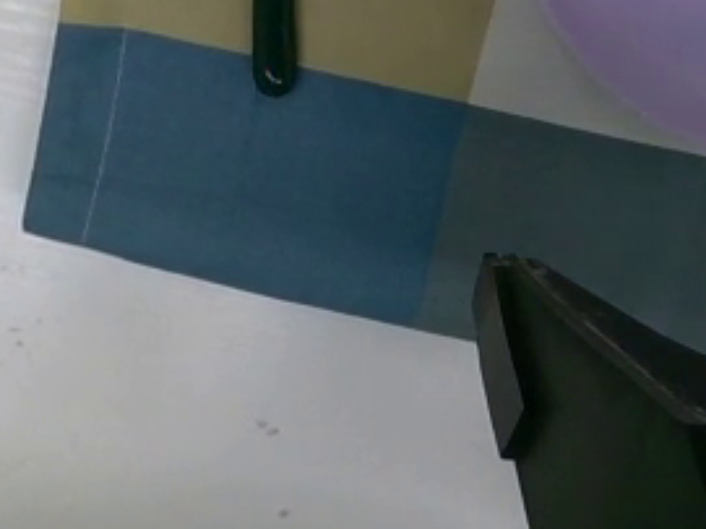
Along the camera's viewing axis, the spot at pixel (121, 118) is 14.0 inches out.
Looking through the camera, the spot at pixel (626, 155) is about 14.6 inches away.
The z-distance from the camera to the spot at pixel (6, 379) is 15.9 inches.
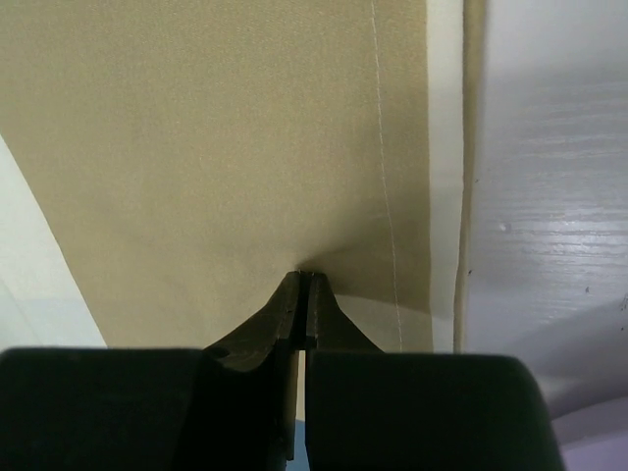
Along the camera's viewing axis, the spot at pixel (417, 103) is 4.2 inches out.
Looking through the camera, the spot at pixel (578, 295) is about 4.7 inches away.
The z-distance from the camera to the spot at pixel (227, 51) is 4.5 inches.
